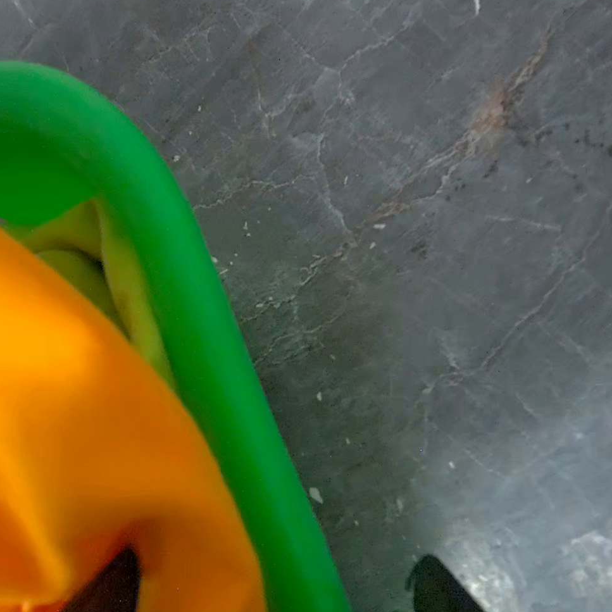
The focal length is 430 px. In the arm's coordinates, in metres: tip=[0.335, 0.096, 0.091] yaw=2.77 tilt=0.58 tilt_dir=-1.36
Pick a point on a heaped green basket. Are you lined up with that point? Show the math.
Heaped green basket: at (4, 128)
Where the gripper would land: (339, 464)
Error right in the image: about -0.063 m
Error up in the image: about 0.096 m
Image right, in the arm's axes = (cos(yaw), sin(yaw)) = (cos(2.77), sin(2.77)) = (-0.932, 0.363)
Image up, in the arm's axes = (-sin(yaw), cos(yaw)) = (-0.363, -0.932)
Move = error right * image right + error up * image up = -0.063 * (-0.932, 0.363) + 0.096 * (-0.363, -0.932) = (0.024, -0.112) m
New position = tip + move = (0.335, 0.096) + (0.024, -0.112) = (0.359, -0.016) m
Length of the move = sqrt(0.024^2 + (-0.112)^2) = 0.115 m
Lined up (within 0.02 m)? 0.115 >= 0.02, so no
